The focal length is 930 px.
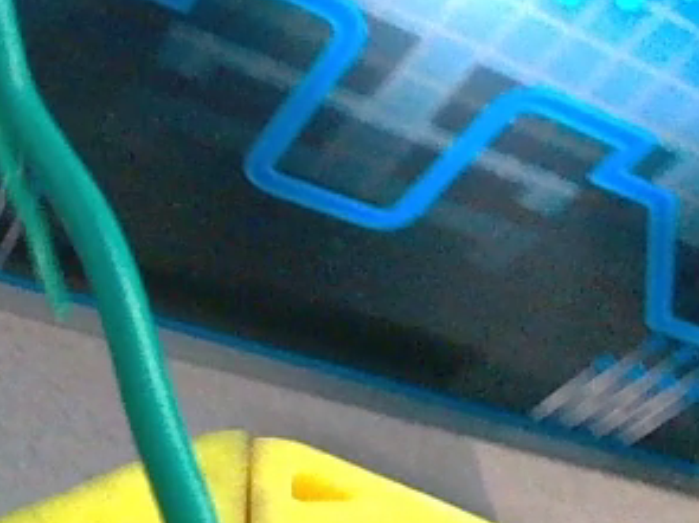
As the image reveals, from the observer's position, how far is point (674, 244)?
71.3 cm

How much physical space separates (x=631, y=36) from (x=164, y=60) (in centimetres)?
27.5

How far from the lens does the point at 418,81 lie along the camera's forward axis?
558mm

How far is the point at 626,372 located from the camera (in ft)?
2.762

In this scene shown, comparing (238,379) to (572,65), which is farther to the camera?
(238,379)

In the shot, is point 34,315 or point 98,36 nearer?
point 98,36

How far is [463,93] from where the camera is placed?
0.571m

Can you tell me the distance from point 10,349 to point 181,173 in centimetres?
16.2

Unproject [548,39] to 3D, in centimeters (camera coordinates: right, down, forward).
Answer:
(11.6, -13.1, 54.7)

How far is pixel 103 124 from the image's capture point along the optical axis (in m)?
0.549

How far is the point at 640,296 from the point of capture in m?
0.758

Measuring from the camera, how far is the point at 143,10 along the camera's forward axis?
49.1 cm

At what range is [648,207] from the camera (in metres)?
0.676

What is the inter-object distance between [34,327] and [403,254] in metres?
0.266

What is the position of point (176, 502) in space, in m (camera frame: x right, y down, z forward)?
(-0.012, 0.017, 0.066)

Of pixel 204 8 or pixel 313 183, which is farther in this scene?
pixel 313 183

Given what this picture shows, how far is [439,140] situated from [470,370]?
0.894 ft
